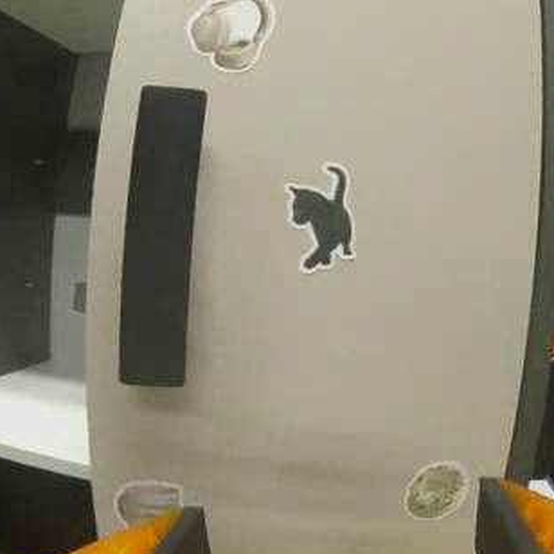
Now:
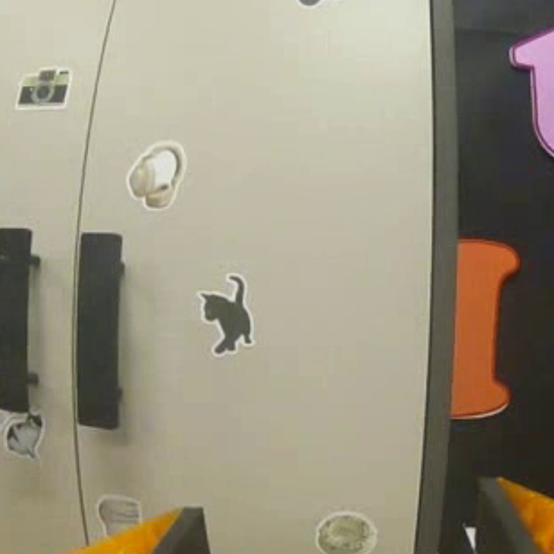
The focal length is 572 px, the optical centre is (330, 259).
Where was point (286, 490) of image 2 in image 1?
[374, 431]
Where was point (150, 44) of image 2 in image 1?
out of view
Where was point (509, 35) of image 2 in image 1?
out of view
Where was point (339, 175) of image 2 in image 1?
[449, 78]
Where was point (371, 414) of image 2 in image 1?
[474, 346]
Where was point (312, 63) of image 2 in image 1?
out of view
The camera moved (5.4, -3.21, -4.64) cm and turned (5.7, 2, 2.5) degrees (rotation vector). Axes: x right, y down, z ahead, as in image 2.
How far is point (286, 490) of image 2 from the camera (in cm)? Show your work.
Same point in image 1: (374, 431)
Lens distortion: too large to triangulate
Depth: about 38.7 cm
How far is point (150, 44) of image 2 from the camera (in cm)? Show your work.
Same point in image 1: out of view, so can't triangulate
Depth: about 42.4 cm
